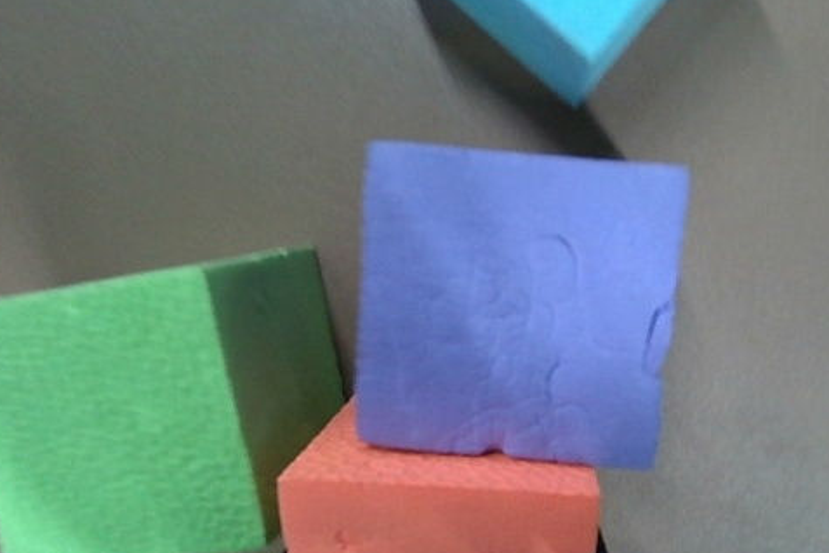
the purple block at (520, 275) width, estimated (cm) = 5.5
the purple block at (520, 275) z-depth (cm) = 11.8
